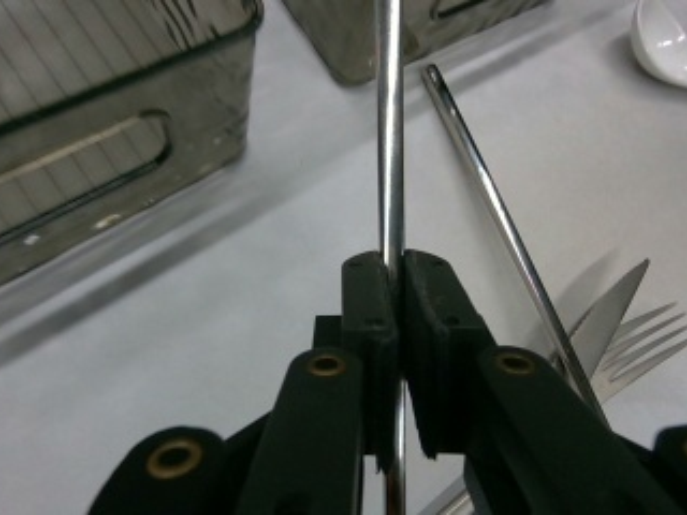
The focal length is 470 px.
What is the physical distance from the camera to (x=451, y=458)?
0.587 feet

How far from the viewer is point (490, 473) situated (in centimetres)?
6.7

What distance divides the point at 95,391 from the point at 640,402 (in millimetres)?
221

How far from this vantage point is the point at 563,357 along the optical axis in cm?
19.0

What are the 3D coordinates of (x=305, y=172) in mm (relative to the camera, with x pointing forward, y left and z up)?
(199, 16, 36)

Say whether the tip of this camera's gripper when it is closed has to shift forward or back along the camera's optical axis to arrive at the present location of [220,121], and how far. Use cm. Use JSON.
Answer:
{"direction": "forward", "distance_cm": 4.0}

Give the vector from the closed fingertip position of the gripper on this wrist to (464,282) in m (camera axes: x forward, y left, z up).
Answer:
(0.087, -0.040, -0.003)

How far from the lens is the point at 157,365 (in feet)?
0.547

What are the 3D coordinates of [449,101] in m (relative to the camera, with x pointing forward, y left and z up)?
(0.221, -0.051, 0.074)

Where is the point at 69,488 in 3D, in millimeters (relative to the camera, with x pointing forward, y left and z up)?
(151, 88, -75)

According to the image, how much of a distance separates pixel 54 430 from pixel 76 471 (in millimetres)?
15

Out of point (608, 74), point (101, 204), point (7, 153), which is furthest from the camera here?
point (608, 74)

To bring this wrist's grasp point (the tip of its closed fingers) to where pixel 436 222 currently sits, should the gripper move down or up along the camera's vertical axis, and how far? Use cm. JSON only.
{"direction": "up", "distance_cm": 2.3}

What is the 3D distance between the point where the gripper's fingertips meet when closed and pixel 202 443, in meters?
0.064

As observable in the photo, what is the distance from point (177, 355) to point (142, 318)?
0.018 metres

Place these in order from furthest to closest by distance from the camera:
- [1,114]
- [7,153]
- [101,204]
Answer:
1. [1,114]
2. [101,204]
3. [7,153]

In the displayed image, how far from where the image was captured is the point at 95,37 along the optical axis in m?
0.193

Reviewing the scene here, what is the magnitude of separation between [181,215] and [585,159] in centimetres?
19.5

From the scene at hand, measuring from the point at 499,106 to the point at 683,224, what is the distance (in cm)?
11.4

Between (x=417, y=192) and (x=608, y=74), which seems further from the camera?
(x=608, y=74)

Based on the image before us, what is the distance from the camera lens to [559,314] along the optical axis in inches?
8.09

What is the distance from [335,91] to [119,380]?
0.149 m

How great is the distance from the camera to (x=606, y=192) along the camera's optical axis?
0.229 metres

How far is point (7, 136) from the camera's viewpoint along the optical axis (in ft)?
0.337

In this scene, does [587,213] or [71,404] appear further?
[587,213]

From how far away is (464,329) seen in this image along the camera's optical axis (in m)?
0.072

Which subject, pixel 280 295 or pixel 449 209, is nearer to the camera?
pixel 280 295
